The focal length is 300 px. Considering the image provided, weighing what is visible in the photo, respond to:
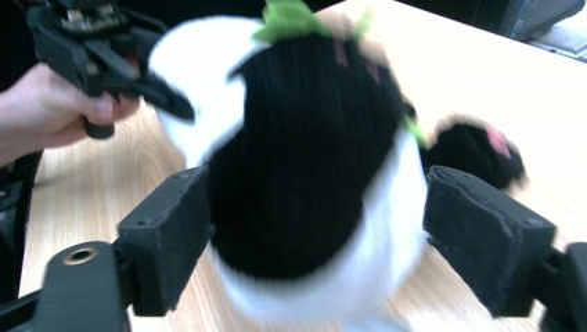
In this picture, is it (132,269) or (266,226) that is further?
(266,226)

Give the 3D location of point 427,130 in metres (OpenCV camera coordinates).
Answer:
(0.135, -0.035, 0.301)

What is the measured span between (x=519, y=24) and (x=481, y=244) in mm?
1705

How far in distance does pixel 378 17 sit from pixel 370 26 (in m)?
0.04

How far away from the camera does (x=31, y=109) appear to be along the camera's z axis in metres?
0.25

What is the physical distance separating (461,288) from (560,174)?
0.446 feet

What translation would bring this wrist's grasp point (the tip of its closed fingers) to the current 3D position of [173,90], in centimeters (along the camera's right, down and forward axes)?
(-8.3, -5.3, 7.5)

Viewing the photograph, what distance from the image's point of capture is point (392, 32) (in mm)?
447

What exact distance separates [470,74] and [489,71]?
0.02 metres

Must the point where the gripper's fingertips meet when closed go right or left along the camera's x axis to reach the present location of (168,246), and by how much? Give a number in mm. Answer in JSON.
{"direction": "left", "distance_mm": 37}

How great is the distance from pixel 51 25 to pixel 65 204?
0.661 feet

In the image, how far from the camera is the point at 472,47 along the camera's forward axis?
0.39 m

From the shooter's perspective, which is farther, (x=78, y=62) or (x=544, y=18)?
(x=544, y=18)

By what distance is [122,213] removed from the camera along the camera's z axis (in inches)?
11.74

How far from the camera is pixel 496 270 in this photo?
0.07m

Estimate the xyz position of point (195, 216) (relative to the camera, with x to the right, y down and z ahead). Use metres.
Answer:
(-0.027, 0.014, 0.083)

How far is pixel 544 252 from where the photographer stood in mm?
63

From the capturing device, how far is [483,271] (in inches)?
2.86

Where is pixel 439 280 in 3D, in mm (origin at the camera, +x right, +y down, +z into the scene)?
(101, 79, 205)

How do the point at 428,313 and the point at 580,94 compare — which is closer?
the point at 428,313

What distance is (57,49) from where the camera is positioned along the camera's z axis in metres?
0.19

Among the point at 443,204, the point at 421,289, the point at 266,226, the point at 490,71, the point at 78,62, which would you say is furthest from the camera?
the point at 490,71

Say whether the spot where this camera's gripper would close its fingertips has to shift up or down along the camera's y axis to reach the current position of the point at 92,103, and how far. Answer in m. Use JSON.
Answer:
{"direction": "up", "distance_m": 0.056}

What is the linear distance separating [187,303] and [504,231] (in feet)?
0.73

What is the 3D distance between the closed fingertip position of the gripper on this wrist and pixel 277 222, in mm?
29

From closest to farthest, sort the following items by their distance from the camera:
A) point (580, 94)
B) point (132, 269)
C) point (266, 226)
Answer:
point (132, 269) < point (266, 226) < point (580, 94)

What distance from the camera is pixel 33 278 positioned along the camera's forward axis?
0.866ft
